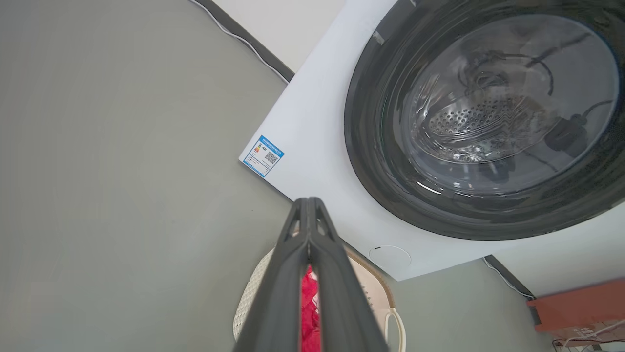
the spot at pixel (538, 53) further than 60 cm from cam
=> nope
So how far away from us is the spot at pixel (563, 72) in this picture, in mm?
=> ~307 mm
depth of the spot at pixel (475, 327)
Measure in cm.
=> ~90.3 cm
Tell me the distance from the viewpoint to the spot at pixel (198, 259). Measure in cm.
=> ~43.9 cm
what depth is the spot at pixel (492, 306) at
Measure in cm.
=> ~106.8 cm
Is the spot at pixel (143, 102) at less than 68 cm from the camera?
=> yep
